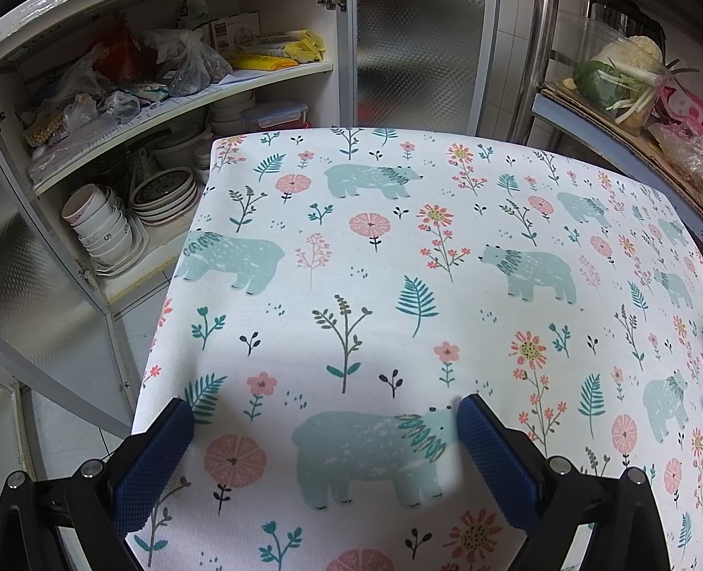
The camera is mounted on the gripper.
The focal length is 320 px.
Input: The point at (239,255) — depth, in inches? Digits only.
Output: 6.2
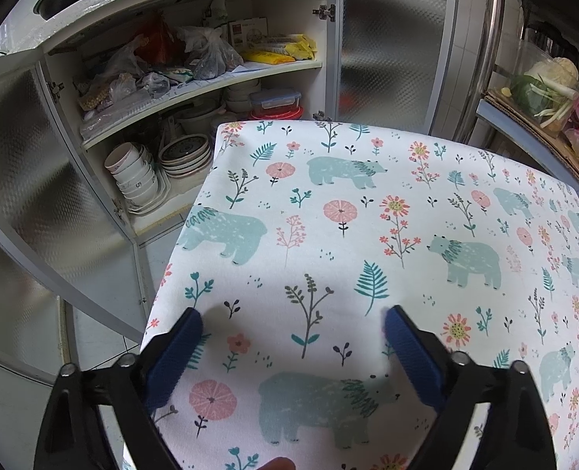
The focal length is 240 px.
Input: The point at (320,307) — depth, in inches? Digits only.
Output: 4.8
